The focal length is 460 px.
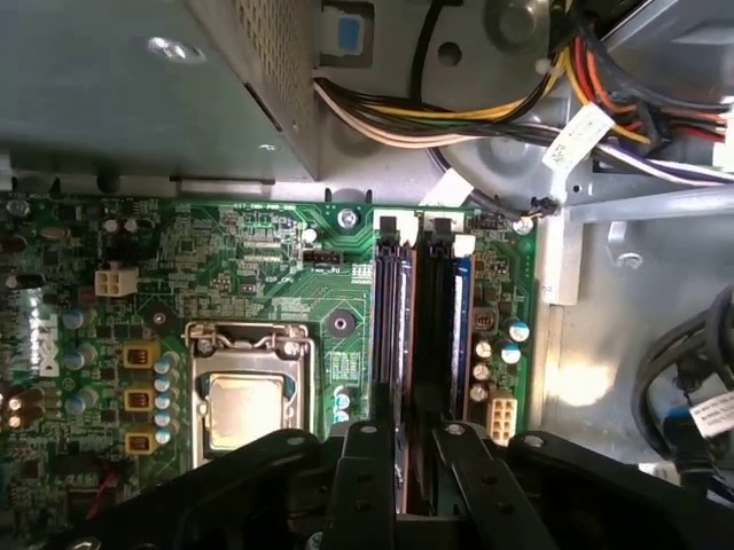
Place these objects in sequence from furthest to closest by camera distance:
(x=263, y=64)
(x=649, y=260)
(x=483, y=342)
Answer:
(x=649, y=260)
(x=483, y=342)
(x=263, y=64)

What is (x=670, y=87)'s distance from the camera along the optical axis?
170 millimetres

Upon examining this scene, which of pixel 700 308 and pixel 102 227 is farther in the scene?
pixel 700 308

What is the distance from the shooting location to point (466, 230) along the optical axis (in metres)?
0.187

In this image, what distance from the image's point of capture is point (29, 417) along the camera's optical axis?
0.617 ft

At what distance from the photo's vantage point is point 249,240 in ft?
0.606

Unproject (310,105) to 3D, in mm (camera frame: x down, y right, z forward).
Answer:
(-60, -20, 156)

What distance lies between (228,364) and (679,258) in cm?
20.7

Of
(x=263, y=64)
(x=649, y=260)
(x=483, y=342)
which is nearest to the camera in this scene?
(x=263, y=64)

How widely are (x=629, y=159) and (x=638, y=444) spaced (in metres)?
0.134

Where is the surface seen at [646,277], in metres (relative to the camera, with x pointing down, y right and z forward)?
(-0.001, 0.129, 0.208)

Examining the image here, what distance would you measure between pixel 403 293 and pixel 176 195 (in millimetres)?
103

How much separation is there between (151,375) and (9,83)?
0.140 metres

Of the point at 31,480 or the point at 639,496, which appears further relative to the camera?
the point at 31,480

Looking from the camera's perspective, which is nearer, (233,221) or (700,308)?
(233,221)

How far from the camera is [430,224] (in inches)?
7.03

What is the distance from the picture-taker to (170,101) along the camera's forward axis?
3.06 inches

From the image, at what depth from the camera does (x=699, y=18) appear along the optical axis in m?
0.118

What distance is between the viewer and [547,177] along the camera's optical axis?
7.67 inches

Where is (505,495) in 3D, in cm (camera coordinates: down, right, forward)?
(3.9, 2.5, 8.2)

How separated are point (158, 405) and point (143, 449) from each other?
2.3cm

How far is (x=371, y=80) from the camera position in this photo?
0.188 m

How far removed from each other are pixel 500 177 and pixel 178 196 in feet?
0.446
